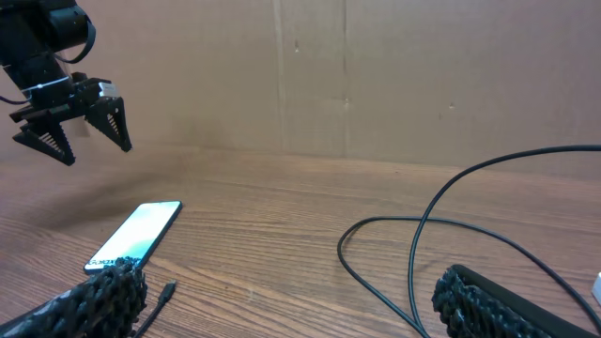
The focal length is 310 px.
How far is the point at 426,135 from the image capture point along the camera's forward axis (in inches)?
22.57

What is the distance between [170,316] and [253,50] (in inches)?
20.45

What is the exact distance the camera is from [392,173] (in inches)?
22.25

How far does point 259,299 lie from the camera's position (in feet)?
1.053

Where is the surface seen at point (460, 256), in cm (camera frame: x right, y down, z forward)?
(19.1, 10.5, 35.6)

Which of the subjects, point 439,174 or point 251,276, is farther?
point 439,174

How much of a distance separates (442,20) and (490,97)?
0.499 feet

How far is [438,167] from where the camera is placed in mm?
570

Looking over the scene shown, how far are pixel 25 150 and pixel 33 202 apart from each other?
1.523ft

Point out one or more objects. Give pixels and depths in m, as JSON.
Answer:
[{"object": "cardboard wall", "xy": [376, 75], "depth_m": 0.567}]

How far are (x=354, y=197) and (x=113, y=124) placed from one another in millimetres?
392

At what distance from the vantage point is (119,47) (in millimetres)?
771

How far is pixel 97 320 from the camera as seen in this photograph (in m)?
0.073

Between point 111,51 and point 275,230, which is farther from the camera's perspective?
point 111,51

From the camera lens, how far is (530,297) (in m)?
0.297

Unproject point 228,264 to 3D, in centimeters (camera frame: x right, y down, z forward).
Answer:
(-8.5, 11.9, 37.5)

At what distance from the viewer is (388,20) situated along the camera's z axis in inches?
20.69

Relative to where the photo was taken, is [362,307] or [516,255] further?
[516,255]
